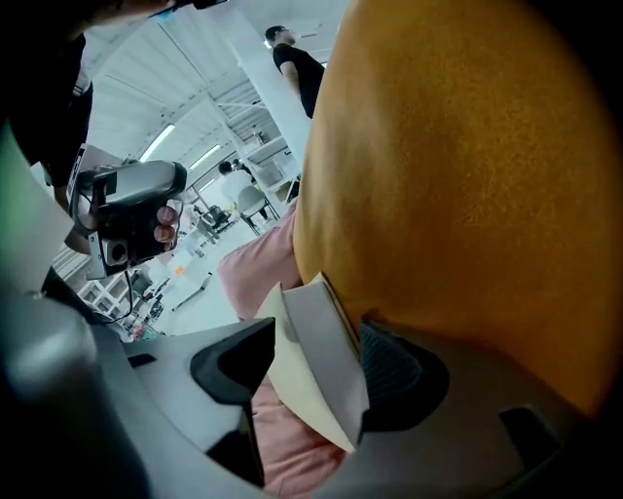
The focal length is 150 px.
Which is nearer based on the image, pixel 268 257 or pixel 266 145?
pixel 268 257

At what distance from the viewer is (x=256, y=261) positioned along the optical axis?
261 millimetres

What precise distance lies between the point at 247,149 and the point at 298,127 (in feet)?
2.153

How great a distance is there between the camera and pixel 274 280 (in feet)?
0.819

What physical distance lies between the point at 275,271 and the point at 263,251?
0.045 metres

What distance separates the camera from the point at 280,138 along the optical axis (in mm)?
1248

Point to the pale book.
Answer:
(301, 331)

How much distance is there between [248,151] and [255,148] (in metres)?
0.080

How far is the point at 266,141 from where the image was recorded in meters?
1.250

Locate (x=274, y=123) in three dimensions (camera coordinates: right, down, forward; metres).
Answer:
(-0.428, -1.286, 1.227)

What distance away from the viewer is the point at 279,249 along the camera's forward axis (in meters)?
0.251

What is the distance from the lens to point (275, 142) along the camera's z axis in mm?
1287

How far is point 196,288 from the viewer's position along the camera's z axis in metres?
1.817

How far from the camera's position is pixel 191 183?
4.247 meters

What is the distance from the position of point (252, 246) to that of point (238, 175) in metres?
2.054

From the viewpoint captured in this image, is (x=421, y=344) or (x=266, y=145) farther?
(x=266, y=145)

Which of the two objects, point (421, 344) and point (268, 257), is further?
point (268, 257)

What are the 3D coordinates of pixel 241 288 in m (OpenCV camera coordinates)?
(-0.148, 0.084, 0.273)
